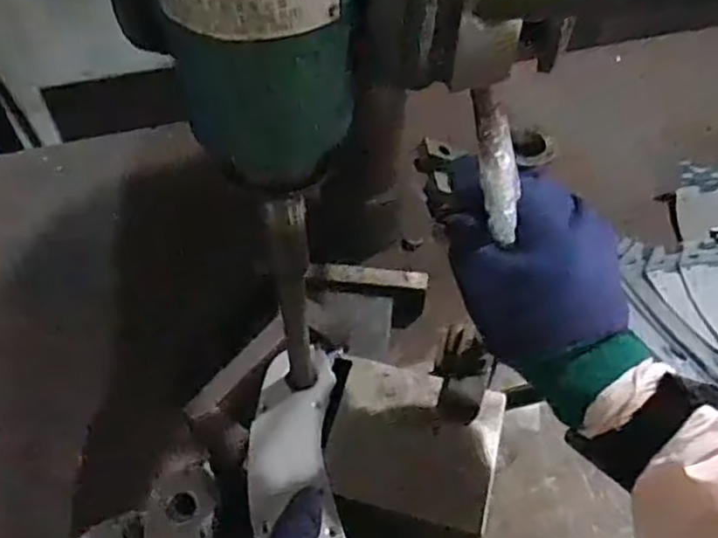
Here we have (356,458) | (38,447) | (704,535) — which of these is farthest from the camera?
(38,447)

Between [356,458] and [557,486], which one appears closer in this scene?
[356,458]

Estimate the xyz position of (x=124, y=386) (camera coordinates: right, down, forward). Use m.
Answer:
(-0.246, 0.123, 0.702)

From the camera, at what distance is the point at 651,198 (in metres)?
0.891

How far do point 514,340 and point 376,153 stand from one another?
0.316 m

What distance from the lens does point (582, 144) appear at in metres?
0.889

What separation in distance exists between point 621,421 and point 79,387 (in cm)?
54.3

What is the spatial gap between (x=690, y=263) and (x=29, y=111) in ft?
4.012

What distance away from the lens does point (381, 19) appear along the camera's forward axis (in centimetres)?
28.8

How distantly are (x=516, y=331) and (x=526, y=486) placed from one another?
0.824 feet

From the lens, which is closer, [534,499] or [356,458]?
[356,458]

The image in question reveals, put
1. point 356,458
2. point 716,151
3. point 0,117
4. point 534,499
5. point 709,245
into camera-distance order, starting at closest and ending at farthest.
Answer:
1. point 356,458
2. point 534,499
3. point 709,245
4. point 716,151
5. point 0,117

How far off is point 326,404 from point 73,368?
0.320m

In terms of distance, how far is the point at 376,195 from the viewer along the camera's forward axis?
663 mm

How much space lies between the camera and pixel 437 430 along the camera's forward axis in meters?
0.520

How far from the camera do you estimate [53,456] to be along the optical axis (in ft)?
2.125

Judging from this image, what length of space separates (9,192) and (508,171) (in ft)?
2.258

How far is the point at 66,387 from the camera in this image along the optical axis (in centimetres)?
68.8

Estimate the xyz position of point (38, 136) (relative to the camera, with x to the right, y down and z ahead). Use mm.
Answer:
(-656, -270, 1392)

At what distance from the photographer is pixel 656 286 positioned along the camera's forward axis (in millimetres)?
752

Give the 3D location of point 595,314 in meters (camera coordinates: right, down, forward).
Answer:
(0.131, 0.026, 0.378)

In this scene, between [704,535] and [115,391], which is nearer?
[704,535]

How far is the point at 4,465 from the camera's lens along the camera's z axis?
63.6 cm
